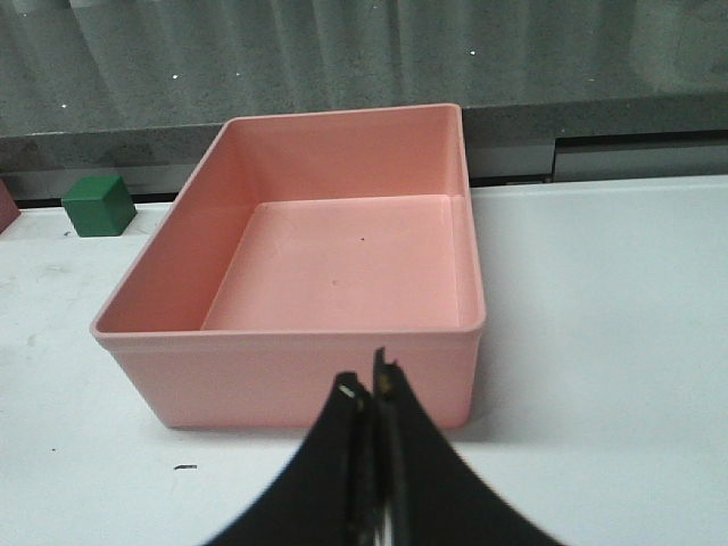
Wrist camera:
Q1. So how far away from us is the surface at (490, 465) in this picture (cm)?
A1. Approximately 35.5 cm.

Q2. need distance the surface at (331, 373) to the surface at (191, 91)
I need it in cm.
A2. Approximately 47.7 cm.

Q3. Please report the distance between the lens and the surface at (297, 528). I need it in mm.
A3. Approximately 65 mm.

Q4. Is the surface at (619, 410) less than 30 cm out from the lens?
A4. No.

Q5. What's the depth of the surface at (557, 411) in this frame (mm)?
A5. Approximately 382 mm.

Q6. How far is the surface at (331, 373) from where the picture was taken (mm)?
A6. Approximately 345 mm.

